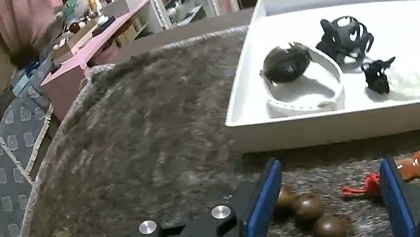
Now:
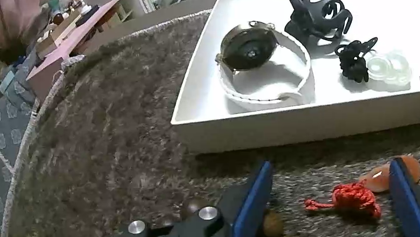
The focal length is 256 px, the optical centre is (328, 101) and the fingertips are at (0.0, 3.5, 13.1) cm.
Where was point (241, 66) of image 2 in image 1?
[279, 79]
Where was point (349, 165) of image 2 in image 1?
[376, 160]
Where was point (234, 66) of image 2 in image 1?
[273, 79]
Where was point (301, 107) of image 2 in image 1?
[334, 113]
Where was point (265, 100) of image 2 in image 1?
[306, 107]
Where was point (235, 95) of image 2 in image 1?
[279, 103]
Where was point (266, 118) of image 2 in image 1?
[305, 122]
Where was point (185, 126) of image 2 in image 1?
[239, 127]
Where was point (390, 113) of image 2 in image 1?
[408, 118]
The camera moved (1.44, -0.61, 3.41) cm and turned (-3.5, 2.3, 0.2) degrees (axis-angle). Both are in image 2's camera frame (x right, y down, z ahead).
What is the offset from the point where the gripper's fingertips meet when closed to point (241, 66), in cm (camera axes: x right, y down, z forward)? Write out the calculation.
Match in image 1: (279, 79)
Lens distortion: too large to triangulate
Estimated depth ≈ 18.5 cm
Right of the camera ≈ -6.6 cm
Down from the camera ≈ -2.7 cm
From the fingertips = (right, down, depth) - fingertips = (-6.6, -2.7, 18.5) - (0.0, 3.5, 13.1) = (-6.6, -6.2, 5.4) cm
If I closed now, would that point be between the fingertips? no
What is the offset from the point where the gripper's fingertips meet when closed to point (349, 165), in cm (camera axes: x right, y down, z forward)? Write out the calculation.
Match in image 1: (376, 160)
Lens distortion: small
With the camera's turn undone = (376, 160) rotated by (3.5, -2.3, -0.2) degrees = (365, 143)
Disparity in y = 143 - 165 = -22 px
Pixels from centre = 143 - 101 = 42 px
Depth = (focal length * move down - pixels from centre * move ahead) / disparity = (256 * (-0.61) - 42 * 3.41) / (-22) = (-156.16 - 143.22) / (-22) = -299.38 / (-22) = 13.6 cm
Right of the camera = (x - centre x) * depth / focal length = (349 - 328) * 13.6 / 256 = 1.1 cm
Down from the camera = (y - centre y) * depth / focal length = (165 - 101) * 13.6 / 256 = 3.4 cm
From the fingertips = (right, down, depth) - fingertips = (1.1, 3.4, 13.6) - (0.0, 3.5, 13.1) = (1.1, -0.1, 0.5) cm
If I closed now, would that point be between the fingertips? maybe
